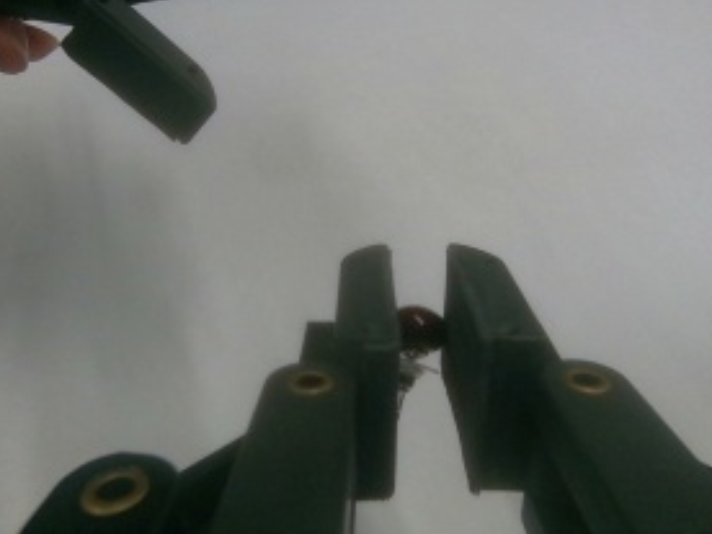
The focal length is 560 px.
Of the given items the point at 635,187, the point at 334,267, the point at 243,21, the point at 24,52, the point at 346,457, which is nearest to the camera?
the point at 346,457

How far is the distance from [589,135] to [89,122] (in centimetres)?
21.9

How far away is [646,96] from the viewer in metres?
0.26

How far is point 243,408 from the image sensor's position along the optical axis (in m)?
0.16

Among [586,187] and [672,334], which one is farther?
[586,187]

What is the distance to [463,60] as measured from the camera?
0.28 metres

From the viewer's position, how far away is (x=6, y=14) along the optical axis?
0.14 m

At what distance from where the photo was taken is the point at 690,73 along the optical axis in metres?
0.27

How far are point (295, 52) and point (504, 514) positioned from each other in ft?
0.76

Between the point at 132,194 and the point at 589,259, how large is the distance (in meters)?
0.17

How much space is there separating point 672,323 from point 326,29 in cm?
21.9

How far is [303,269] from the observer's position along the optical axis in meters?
0.20

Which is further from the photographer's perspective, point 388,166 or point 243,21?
point 243,21

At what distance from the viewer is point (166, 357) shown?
0.575 ft

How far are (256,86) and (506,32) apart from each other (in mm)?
136

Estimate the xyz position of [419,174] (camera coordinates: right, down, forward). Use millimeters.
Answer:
(26, -38, 225)

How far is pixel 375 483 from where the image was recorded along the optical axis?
0.246ft

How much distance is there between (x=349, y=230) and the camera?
207mm

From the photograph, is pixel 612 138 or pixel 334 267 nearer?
pixel 334 267

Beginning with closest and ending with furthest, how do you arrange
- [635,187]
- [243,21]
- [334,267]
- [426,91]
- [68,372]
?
[68,372] < [334,267] < [635,187] < [426,91] < [243,21]

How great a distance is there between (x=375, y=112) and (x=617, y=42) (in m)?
0.14

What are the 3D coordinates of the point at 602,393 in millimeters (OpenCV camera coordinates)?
(29, 15, 65)

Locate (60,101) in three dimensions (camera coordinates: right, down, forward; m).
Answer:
(-0.135, -0.076, 0.257)
